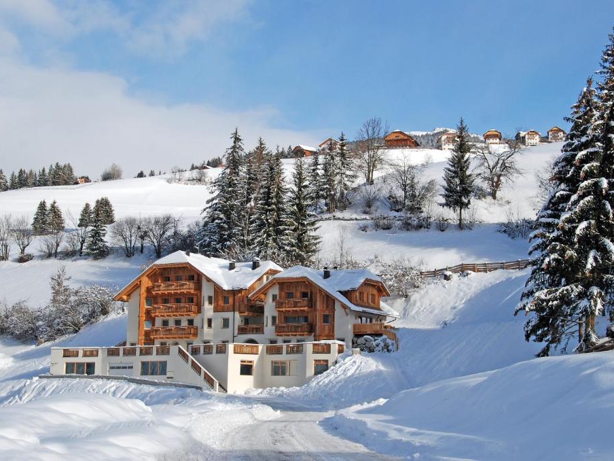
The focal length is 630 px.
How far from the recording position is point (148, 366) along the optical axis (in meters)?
45.7

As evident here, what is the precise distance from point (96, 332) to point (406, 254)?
106 ft

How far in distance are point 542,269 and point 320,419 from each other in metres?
13.1

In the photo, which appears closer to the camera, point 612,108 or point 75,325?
point 612,108

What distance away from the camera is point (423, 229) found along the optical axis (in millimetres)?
77269

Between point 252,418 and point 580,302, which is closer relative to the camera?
point 252,418

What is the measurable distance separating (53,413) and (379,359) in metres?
31.0

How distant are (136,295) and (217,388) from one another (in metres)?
17.1

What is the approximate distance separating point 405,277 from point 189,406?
1423 inches

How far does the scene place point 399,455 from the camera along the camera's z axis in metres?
14.7

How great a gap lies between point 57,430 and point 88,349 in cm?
3764

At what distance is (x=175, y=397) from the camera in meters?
35.4

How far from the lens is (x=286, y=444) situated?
16.8 meters

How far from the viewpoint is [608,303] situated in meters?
28.8

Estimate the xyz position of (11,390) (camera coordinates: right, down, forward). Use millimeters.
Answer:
(-22515, 12176, 48078)

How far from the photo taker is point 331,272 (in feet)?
178

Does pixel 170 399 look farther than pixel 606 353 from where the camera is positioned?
Yes

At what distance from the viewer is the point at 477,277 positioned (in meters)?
57.6

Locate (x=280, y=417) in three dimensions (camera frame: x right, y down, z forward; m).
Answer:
(-1.07, 7.66, 25.87)

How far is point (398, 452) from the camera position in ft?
49.4

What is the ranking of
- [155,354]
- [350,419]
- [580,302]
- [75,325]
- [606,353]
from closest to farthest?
[606,353], [350,419], [580,302], [155,354], [75,325]

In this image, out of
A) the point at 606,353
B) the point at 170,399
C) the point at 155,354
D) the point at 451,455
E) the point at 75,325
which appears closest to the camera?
the point at 451,455

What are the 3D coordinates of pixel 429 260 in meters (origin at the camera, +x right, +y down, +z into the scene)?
(12.70, 3.06, 65.09)
